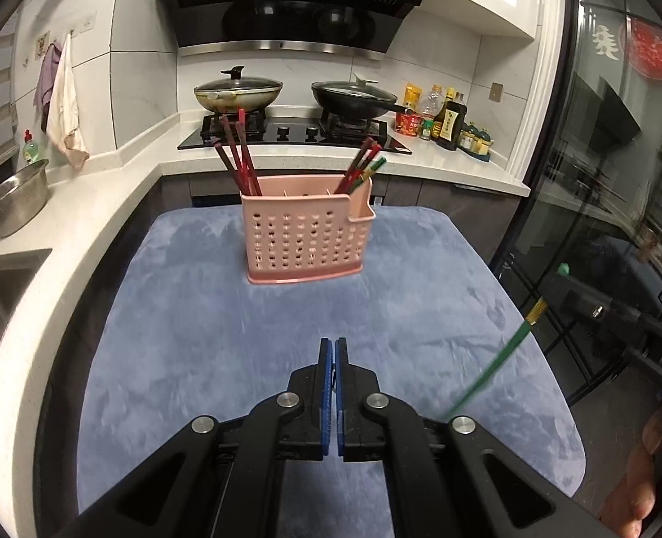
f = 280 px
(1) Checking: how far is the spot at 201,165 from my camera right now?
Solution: About 25.7 in.
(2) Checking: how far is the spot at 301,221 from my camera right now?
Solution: About 13.9 in.
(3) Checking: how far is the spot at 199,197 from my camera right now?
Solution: About 28.5 in.
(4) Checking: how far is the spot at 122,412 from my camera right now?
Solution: About 8.8 in.
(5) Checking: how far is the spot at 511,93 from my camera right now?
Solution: About 33.4 in.
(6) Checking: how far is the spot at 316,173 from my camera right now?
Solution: About 29.4 in.
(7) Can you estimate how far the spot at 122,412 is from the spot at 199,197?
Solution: About 25.3 in.
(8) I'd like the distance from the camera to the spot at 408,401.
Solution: About 11.5 in.
